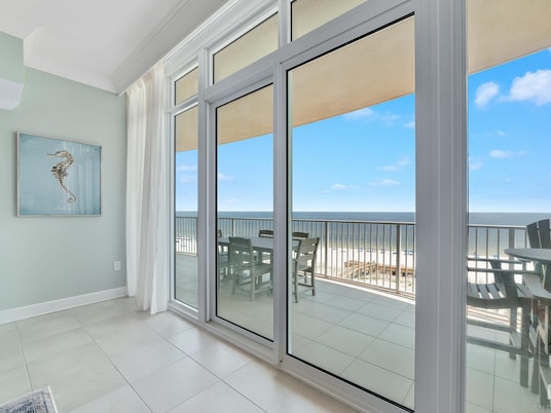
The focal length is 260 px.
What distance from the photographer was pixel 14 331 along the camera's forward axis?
2.65m

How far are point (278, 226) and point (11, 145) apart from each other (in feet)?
10.2

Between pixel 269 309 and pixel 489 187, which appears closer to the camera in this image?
pixel 489 187

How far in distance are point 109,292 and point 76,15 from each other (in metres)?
3.12

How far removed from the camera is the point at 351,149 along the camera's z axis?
1744mm

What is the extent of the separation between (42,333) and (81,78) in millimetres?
2934

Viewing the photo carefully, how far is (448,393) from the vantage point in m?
1.19

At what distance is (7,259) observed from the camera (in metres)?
2.91

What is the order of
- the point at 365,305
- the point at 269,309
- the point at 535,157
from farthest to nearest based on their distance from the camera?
the point at 269,309, the point at 365,305, the point at 535,157

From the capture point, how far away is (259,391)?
1.69 metres

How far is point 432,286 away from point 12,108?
4.18m

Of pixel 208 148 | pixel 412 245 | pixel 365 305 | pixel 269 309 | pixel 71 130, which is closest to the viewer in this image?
pixel 412 245

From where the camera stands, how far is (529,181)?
106 cm

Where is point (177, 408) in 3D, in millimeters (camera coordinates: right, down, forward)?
(-584, 1214, 1565)

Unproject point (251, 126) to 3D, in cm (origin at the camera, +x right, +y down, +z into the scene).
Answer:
(-22, -74, 243)

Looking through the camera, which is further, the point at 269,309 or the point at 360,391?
the point at 269,309

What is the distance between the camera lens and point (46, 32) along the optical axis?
8.69ft

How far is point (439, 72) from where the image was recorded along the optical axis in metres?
1.22

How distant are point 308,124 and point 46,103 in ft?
10.4

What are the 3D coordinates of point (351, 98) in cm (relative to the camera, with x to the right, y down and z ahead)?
(53, -76, 180)

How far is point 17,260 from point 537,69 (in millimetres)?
4519

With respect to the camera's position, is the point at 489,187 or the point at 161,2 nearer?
the point at 489,187

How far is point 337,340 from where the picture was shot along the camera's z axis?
1893mm
